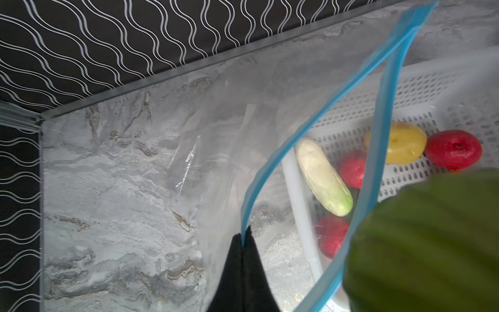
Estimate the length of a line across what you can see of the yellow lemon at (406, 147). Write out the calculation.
Real span ≈ 6.2 cm
Edges: (404, 164), (410, 124)
Span in the image = sqrt((410 - 404)^2 + (164 - 124)^2) = 40 px
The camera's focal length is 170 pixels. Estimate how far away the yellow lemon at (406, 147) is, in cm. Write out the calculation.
Depth = focal length * real span / span in the image = 170 * 6.2 / 40 = 26.4 cm
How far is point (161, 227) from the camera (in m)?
0.339
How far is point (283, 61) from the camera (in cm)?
38.5
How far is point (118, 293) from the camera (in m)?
0.323
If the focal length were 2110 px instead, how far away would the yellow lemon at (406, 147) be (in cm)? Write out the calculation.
Depth = focal length * real span / span in the image = 2110 * 6.2 / 40 = 327.1 cm
